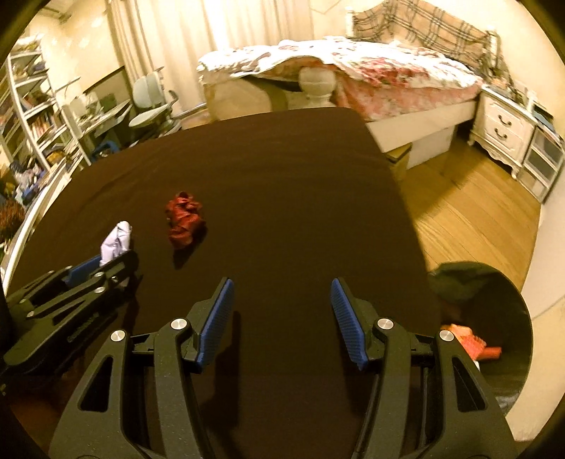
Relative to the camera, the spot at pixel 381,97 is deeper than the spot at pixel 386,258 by 44 cm.
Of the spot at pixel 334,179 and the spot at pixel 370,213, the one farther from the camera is the spot at pixel 334,179.
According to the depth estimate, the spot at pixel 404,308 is 11 cm from the camera.
